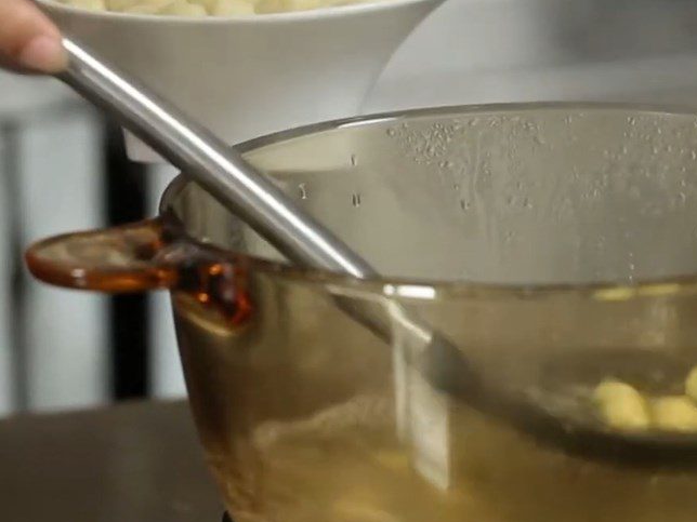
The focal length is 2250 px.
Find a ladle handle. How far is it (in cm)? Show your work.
Position in the image: (210, 163)
Edge pixels: (63, 42), (366, 278)
Size in the image = √((366 - 63)² + (278 - 42)²) = 384 px
True size ≈ 11.1 cm
Distance = focal length × true size / size in the image = 2250 × 11.1 / 384 = 65.0 cm
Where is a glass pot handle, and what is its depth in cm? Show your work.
Position in the image: (143, 266)
Edge pixels: (28, 249), (245, 283)
Size in the image = √((245 - 28)² + (283 - 249)²) = 220 px
True size ≈ 5.9 cm
Distance = focal length × true size / size in the image = 2250 × 5.9 / 220 = 60.3 cm
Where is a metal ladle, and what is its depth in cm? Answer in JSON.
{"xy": [386, 319], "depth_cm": 58.9}
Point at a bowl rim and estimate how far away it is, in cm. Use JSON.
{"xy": [305, 13], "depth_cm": 82.6}
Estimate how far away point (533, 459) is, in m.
0.603
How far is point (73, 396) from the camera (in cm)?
106.7
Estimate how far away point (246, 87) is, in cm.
86.9
